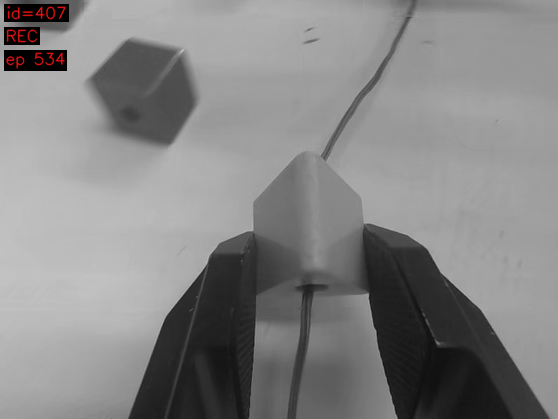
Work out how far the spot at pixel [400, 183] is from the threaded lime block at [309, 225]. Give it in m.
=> Best guess: 0.074 m.
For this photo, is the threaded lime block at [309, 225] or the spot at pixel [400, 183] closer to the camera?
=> The threaded lime block at [309, 225] is nearer the lens.
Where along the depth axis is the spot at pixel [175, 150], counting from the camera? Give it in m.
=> Its depth is about 0.153 m.
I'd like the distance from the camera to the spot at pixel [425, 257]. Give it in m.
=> About 0.073 m.
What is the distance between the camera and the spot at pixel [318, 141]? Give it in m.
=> I'd say 0.149 m.
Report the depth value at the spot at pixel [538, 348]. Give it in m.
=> I'd estimate 0.106 m.
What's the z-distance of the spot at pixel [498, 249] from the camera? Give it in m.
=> Roughly 0.123 m.
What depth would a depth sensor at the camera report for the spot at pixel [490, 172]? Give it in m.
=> 0.140 m.
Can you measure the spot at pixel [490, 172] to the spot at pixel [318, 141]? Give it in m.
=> They're about 0.072 m apart.
